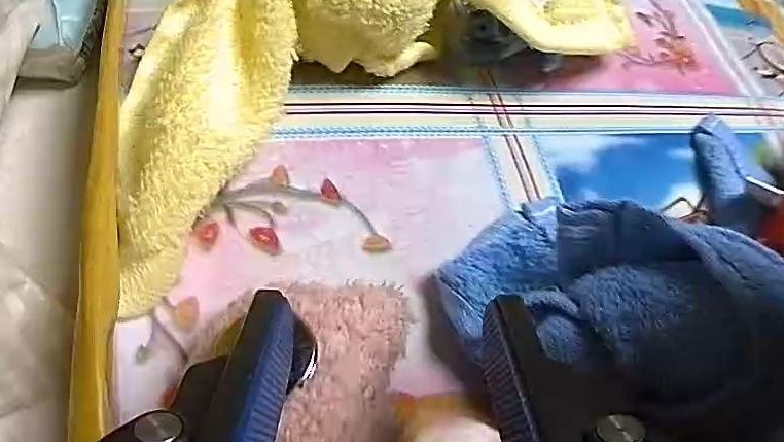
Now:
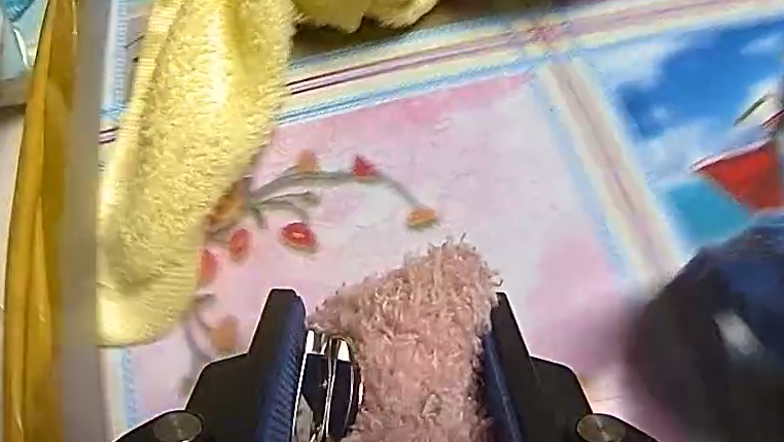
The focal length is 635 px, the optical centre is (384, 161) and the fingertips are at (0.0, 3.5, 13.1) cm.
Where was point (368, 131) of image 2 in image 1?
[338, 160]
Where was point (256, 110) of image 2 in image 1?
[256, 121]
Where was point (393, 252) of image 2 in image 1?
[346, 268]
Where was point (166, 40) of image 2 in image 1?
[179, 41]
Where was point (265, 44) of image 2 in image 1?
[272, 64]
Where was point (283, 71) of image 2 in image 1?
[282, 91]
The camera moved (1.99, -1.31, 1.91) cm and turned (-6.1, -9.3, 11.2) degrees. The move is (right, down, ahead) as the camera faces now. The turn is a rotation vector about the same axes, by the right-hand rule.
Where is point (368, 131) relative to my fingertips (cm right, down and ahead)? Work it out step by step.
In image 1: (338, 160)
Lens distortion: small
Corrected for the turn = (338, 160) rotated by (6.1, 9.3, -11.2) degrees = (435, 91)
Disparity in x = 435 - 368 = 67 px
Pixels from centre = 435 - 384 = 51 px
Depth = (focal length * move right - pixels from centre * move ahead) / disparity = (635 * 1.99 - 51 * 1.91) / 67 = (1263.65 - 97.41) / 67 = 1166.24 / 67 = 17.4 cm
Right of the camera = (x - centre x) * depth / focal length = (368 - 384) * 17.4 / 635 = -0.4 cm
Down from the camera = (y - centre y) * depth / focal length = (131 - 161) * 17.4 / 635 = -0.8 cm
From the fingertips = (right, down, depth) - fingertips = (-0.4, -0.8, 17.4) - (0.0, 3.5, 13.1) = (-0.4, -4.3, 4.3) cm
Would closing now pinch that exact spot? no
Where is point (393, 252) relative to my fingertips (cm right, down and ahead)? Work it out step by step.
In image 1: (346, 268)
Lens distortion: small
Corrected for the turn = (346, 268) rotated by (6.1, 9.3, -11.2) degrees = (463, 195)
Disparity in x = 463 - 393 = 70 px
Pixels from centre = 463 - 384 = 79 px
Depth = (focal length * move right - pixels from centre * move ahead) / disparity = (635 * 1.99 - 79 * 1.91) / 70 = (1263.65 - 150.89) / 70 = 1112.76 / 70 = 15.9 cm
Right of the camera = (x - centre x) * depth / focal length = (393 - 384) * 15.9 / 635 = 0.2 cm
Down from the camera = (y - centre y) * depth / focal length = (252 - 161) * 15.9 / 635 = 2.3 cm
From the fingertips = (right, down, depth) - fingertips = (0.2, 2.3, 15.9) - (0.0, 3.5, 13.1) = (0.2, -1.2, 2.8) cm
Would closing now pinch that exact spot? no
